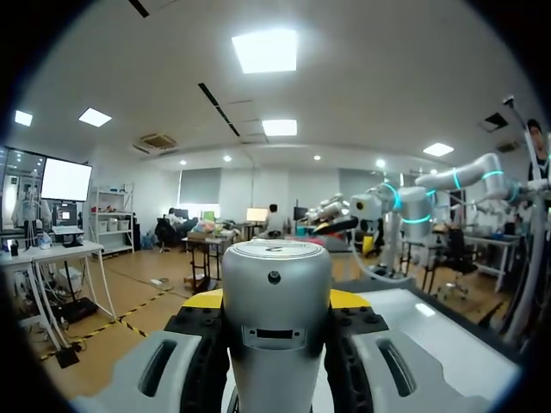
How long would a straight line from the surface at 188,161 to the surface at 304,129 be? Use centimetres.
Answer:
317.5 centimetres
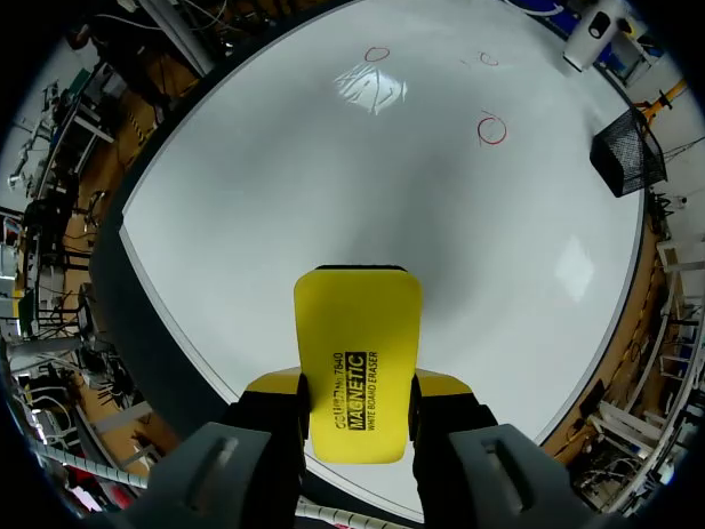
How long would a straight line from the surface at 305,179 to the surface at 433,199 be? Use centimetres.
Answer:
10.7 centimetres
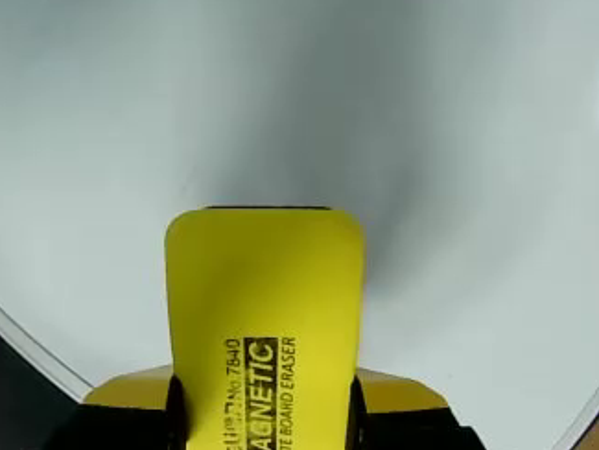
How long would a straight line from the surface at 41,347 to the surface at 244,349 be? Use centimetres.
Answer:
16.4 centimetres
